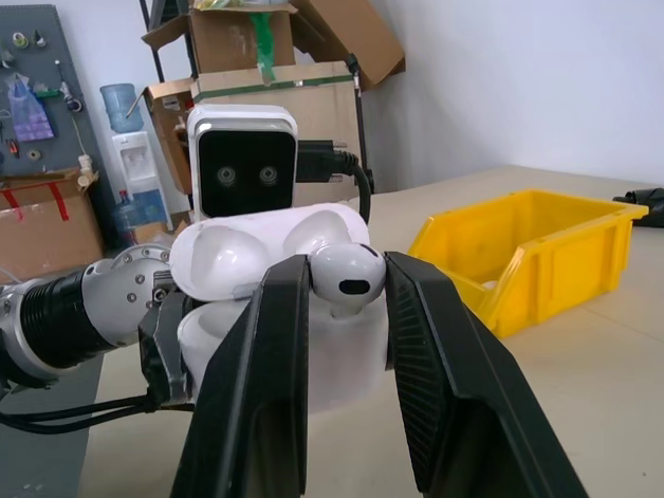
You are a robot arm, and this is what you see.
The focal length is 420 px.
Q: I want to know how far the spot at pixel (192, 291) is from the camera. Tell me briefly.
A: The depth is 111 mm.
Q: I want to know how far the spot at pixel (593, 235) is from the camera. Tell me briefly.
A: The depth is 330 mm.
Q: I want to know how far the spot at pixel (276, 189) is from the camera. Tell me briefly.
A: The depth is 180 mm.
